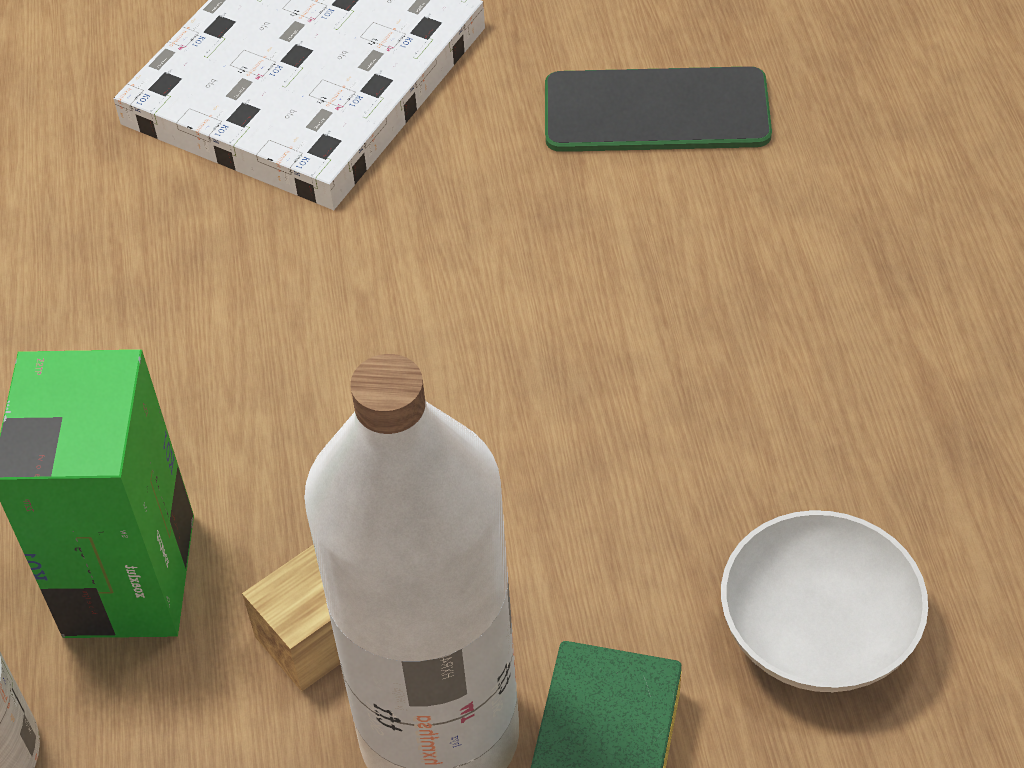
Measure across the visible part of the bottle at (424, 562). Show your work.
Real size ≈ 8.4 cm
Endpoints: (319, 570), (505, 556)
Size in the image = √((505 - 319)² + (570 - 556)²) = 187 px
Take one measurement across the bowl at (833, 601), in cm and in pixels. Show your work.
Real size ≈ 11.2 cm
Endpoints: (721, 601), (927, 601)
Size in the image = 927 - 721 = 206 px
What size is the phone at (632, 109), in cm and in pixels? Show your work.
Real size ≈ 15.5 cm
Endpoints: (545, 111), (768, 106)
Size in the image = √((768 - 545)² + (111 - 106)²) = 223 px
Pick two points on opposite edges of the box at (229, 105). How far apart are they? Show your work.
Real size ≈ 21.3 cm
Endpoints: (115, 105), (421, 105)
Size in the image = 421 - 115 = 306 px
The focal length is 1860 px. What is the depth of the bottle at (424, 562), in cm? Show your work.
Distance from the camera = focal length × real size / size in the image = 1860 × 8.4 / 187 = 83.6 cm
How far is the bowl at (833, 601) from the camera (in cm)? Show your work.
Distance from the camera = focal length × real size / size in the image = 1860 × 11.2 / 206 = 101.1 cm
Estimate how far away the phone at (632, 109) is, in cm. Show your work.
Distance from the camera = focal length × real size / size in the image = 1860 × 15.5 / 223 = 129.3 cm
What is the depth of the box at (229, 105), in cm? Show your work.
Distance from the camera = focal length × real size / size in the image = 1860 × 21.3 / 306 = 129.5 cm
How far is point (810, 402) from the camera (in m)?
1.14
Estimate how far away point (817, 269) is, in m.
1.21
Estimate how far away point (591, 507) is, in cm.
110.1
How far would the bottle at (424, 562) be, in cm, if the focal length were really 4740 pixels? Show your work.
Distance from the camera = focal length × real size / size in the image = 4740 × 8.4 / 187 = 212.9 cm
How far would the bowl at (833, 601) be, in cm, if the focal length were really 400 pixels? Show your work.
Distance from the camera = focal length × real size / size in the image = 400 × 11.2 / 206 = 21.7 cm
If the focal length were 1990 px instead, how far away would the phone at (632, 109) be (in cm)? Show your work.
Distance from the camera = focal length × real size / size in the image = 1990 × 15.5 / 223 = 138.3 cm
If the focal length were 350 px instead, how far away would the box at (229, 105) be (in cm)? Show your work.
Distance from the camera = focal length × real size / size in the image = 350 × 21.3 / 306 = 24.4 cm
